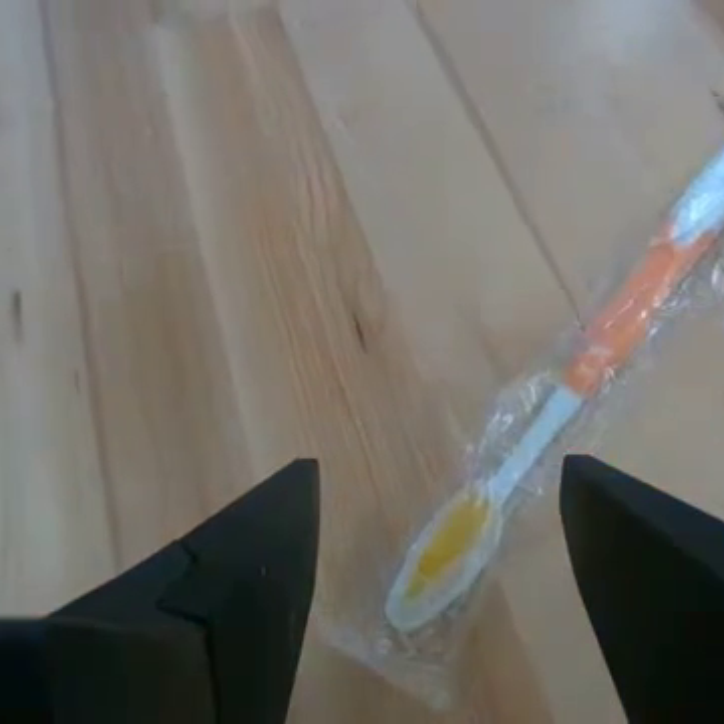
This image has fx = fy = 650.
I need to line up with the toothbrush at x=457, y=541. How far sideways?
Answer:
0.2 inches right
If the gripper moves 2 inches in the direction it points, is it still short of the toothbrush at x=457, y=541, or not? True or false?
Answer:
False
